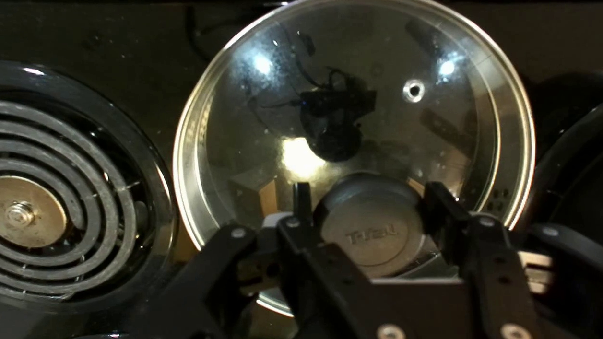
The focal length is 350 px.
### Is the point at column 208, row 251 less than 20 centimeters from the camera? (yes/no)
yes

### Is the point at column 316, row 327 less than 5 centimeters from the camera? (yes/no)
no

### Is the point at column 335, row 247 less than 5.8 centimeters from the camera? (yes/no)
no

### Is the point at column 145, row 227 less than 12 centimeters from the camera? (yes/no)
no

